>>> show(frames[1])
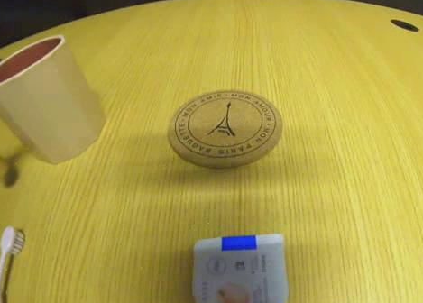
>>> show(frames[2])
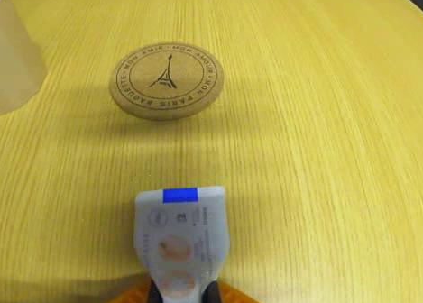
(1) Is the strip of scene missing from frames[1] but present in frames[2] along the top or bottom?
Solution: bottom
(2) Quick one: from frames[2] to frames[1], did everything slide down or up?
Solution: down
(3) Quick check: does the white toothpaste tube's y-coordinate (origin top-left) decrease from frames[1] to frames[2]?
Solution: yes
